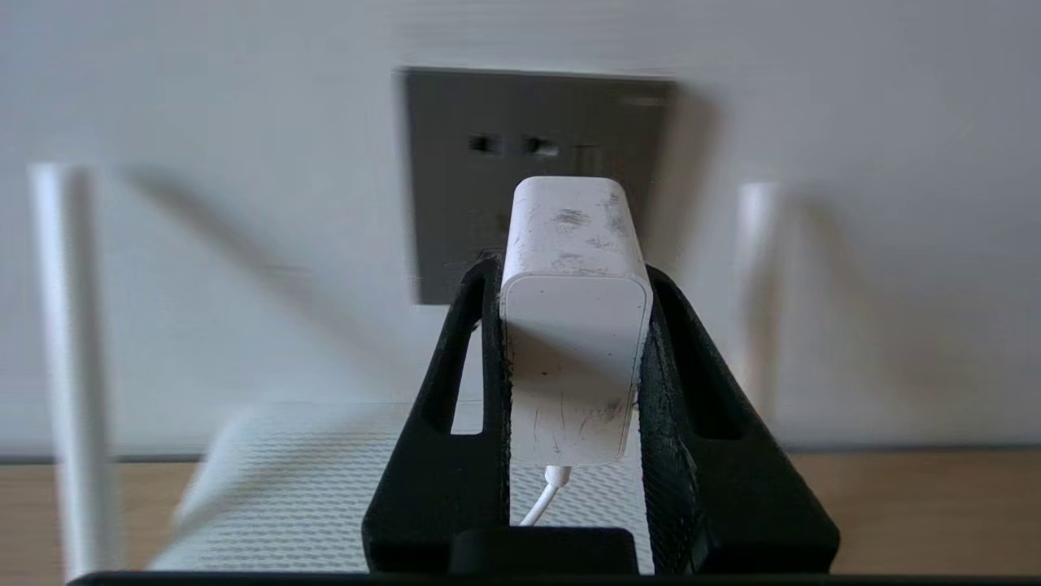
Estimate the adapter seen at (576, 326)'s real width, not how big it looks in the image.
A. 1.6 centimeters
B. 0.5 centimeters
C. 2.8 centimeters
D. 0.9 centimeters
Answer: C
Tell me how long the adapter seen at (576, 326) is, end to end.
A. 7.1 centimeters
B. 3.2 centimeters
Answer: A
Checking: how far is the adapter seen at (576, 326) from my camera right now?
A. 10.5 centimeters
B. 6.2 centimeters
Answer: A
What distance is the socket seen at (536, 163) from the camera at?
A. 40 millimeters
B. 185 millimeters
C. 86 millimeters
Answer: B
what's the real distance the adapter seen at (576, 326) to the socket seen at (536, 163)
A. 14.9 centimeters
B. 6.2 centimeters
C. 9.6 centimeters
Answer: C
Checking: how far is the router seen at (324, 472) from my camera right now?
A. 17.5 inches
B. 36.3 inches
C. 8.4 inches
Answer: C
